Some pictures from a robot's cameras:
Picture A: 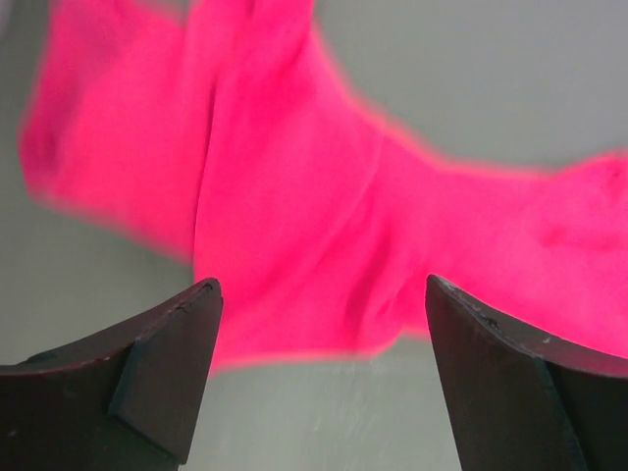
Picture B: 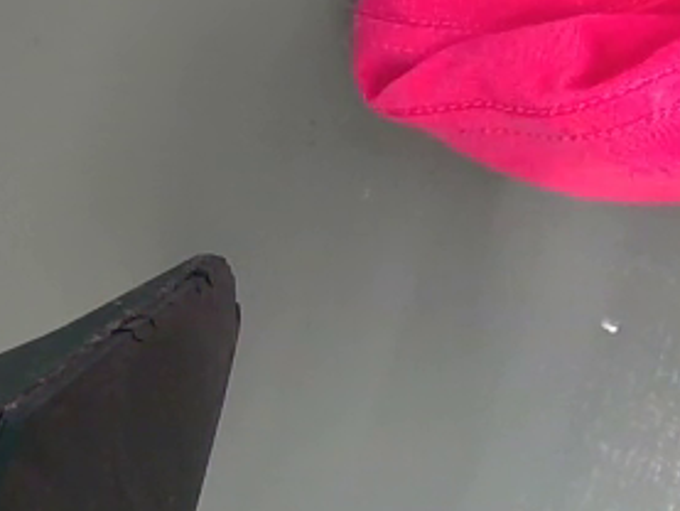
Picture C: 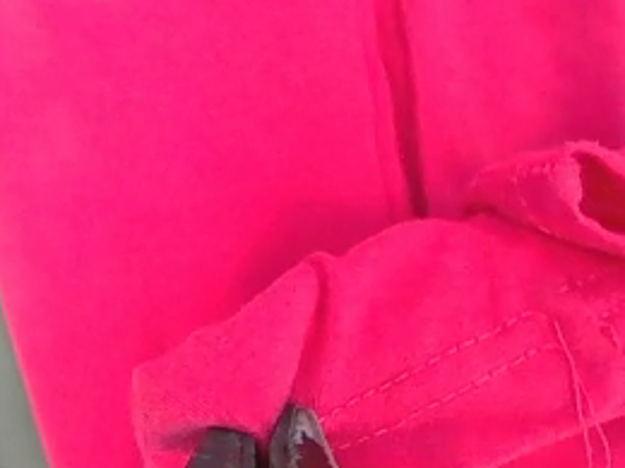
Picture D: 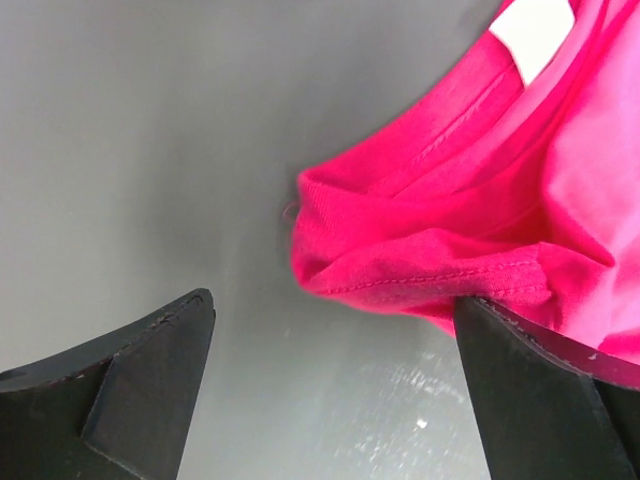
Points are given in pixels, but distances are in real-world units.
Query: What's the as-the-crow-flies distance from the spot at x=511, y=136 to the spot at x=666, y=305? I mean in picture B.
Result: 6.3 cm
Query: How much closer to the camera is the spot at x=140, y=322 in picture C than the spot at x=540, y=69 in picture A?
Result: 14.1 cm
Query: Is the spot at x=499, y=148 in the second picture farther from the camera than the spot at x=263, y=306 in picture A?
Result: No
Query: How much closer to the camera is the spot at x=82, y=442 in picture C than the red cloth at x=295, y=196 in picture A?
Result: 6.2 cm
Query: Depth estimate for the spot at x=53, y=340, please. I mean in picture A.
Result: 23.3 cm
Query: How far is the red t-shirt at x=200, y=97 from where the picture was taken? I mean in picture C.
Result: 23.1 cm
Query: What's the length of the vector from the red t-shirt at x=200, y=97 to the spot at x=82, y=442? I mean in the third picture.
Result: 8.8 cm
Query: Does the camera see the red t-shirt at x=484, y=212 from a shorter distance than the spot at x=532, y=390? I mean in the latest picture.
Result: No
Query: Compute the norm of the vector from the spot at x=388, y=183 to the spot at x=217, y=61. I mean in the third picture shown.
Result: 5.1 cm
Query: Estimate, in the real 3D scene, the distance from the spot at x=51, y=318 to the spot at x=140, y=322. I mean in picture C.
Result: 2.1 cm
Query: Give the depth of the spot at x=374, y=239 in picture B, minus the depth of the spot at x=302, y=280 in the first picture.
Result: -3.9 cm
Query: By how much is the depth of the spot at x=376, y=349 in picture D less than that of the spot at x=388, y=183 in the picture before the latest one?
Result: 6.3 cm
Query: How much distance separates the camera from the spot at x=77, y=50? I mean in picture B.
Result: 23.3 cm
